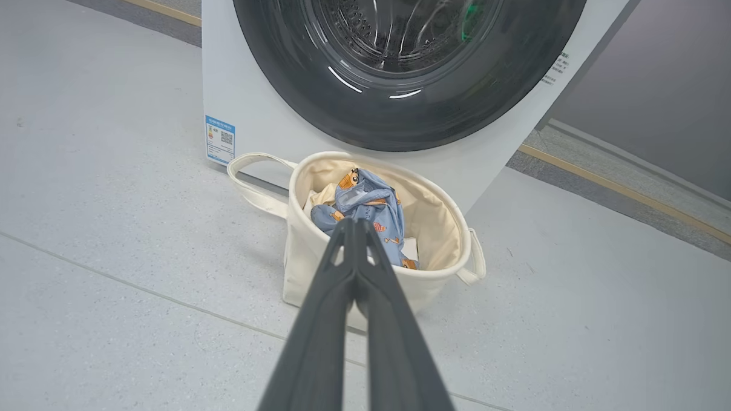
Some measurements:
Question: What is the depth value of point <263, 284>? Answer in a sentence.
Answer: From the viewpoint of this photo, point <263, 284> is 0.566 meters away.

Question: How far apart are point <551, 36> and the basket @ <437, 279> in real space, point to point? Answer in a sentence.
Answer: Taking depth into account, point <551, 36> and the basket @ <437, 279> are 0.368 meters apart.

Question: Let me know the depth of point <157, 219>. Answer in a sentence.
Answer: From the look of it, point <157, 219> is 0.597 meters from the camera.

